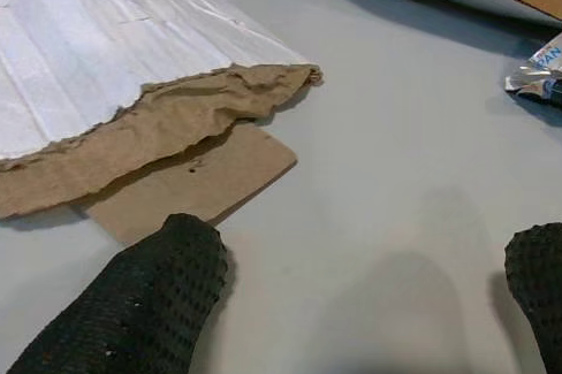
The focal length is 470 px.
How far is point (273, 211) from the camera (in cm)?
11.8
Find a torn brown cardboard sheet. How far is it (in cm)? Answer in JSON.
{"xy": [205, 182], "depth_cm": 11.8}
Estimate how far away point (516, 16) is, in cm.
20.2
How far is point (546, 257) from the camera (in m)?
0.088
